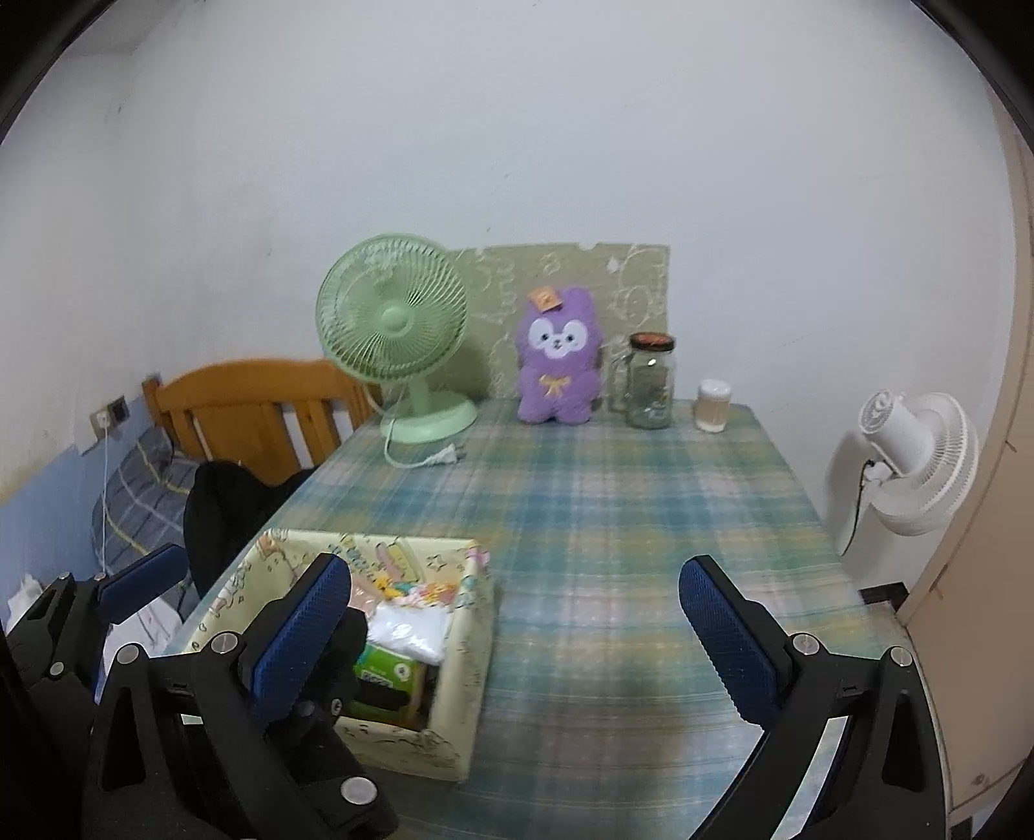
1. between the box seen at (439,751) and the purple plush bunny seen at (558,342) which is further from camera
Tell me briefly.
the purple plush bunny
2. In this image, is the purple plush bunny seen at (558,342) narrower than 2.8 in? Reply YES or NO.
NO
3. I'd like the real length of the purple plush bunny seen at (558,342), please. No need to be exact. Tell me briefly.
About 7 in, I think.
